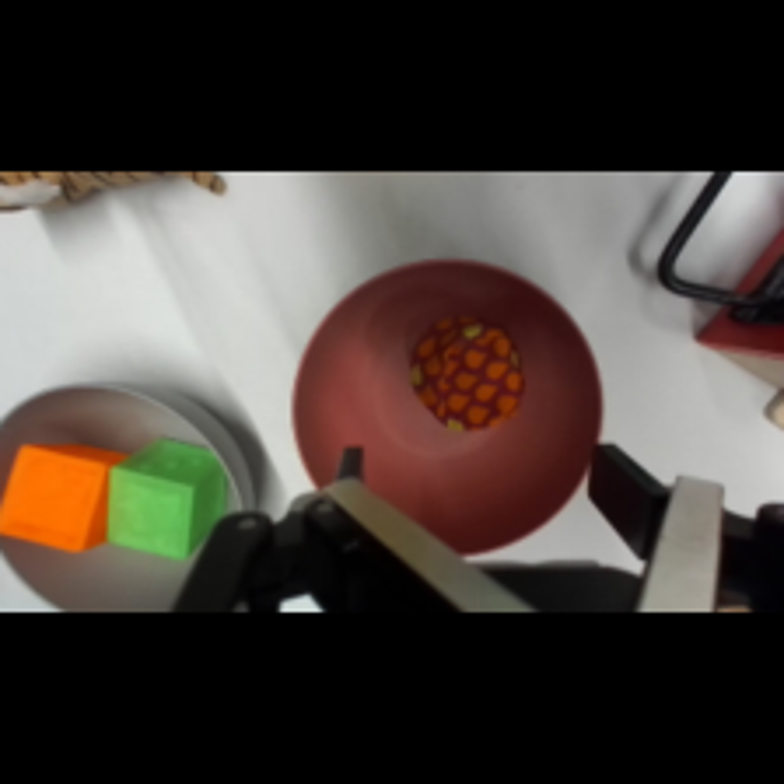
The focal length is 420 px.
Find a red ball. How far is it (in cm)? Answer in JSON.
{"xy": [467, 372], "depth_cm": 25.7}
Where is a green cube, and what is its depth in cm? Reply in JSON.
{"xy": [162, 498], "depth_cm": 27.4}
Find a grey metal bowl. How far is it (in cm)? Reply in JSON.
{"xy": [236, 446], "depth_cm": 29.3}
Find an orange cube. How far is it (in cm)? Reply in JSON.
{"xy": [57, 495], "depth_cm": 26.4}
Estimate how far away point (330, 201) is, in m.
0.274
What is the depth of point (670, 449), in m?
0.297
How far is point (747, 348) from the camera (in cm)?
22.9
